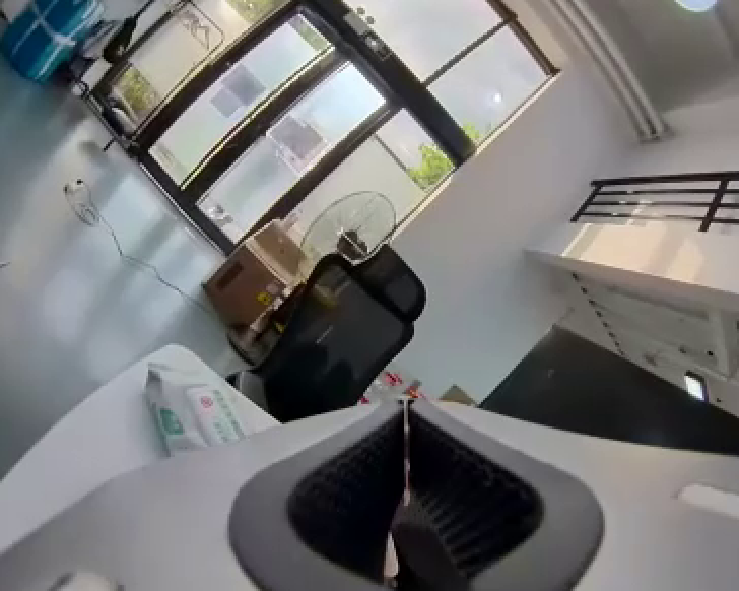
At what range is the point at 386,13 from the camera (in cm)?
252.6

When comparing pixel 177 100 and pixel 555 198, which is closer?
pixel 177 100

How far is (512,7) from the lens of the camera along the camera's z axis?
99.17 inches

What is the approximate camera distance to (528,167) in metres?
2.886

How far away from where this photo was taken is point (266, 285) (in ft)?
7.465

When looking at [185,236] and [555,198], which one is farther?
[555,198]

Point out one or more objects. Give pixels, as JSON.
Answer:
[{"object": "stick", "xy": [394, 561]}]

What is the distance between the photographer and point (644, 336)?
266.6 centimetres

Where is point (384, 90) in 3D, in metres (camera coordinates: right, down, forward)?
(0.124, -2.140, 2.770)

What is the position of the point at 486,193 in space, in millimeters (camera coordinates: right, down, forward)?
(1212, -1047, 2919)

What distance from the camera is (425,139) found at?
295.9cm

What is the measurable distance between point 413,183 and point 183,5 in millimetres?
3245

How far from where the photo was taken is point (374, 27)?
2.562 m

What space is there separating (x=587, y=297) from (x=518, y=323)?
3.309ft

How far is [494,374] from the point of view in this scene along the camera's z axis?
3349 millimetres

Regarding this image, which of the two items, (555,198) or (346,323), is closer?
(346,323)

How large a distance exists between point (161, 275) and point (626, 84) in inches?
201.46

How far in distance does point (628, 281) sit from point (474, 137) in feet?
7.158
